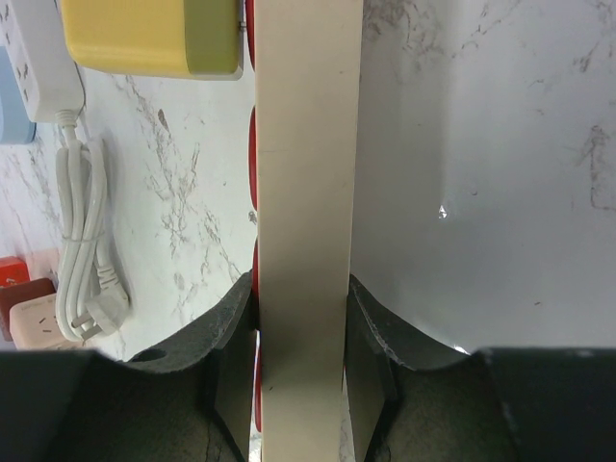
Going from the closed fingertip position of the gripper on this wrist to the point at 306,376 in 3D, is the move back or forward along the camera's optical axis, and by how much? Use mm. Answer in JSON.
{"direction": "back", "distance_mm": 22}

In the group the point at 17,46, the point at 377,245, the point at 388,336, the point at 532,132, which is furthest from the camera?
the point at 17,46

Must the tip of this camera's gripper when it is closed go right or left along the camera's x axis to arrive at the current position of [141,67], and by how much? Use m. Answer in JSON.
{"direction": "left", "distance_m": 0.048}

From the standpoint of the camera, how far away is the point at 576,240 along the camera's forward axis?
10.4 centimetres

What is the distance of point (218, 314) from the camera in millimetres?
102

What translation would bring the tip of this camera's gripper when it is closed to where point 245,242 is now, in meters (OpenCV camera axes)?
(-0.030, -0.015, 0.053)

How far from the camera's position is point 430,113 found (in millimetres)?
124

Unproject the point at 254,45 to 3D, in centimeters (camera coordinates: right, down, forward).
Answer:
(-1.4, -4.9, 9.9)

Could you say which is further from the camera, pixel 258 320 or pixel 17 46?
pixel 17 46

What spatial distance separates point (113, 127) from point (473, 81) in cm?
25.7

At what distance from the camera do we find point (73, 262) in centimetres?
29.3

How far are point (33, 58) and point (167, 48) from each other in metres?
0.251

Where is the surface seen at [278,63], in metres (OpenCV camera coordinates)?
(-0.007, -0.045, 0.099)

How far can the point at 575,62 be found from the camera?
9.7 cm

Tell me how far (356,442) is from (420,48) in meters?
0.123

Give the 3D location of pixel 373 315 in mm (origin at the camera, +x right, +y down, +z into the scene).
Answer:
(18, 22, 100)

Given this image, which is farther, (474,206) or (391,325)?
(474,206)

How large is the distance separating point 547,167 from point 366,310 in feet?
0.215

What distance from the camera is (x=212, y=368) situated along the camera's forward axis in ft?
0.230

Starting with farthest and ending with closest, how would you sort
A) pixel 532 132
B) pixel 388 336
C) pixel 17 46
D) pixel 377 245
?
pixel 17 46 > pixel 377 245 > pixel 532 132 > pixel 388 336

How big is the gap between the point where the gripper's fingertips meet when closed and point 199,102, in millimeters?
120

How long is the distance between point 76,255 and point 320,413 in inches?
9.87

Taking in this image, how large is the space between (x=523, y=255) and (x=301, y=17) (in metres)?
0.094

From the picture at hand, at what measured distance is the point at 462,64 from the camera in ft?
0.376

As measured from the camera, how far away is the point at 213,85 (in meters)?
0.193

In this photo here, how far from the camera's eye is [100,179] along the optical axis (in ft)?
0.905

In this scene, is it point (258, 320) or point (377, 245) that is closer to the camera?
point (258, 320)
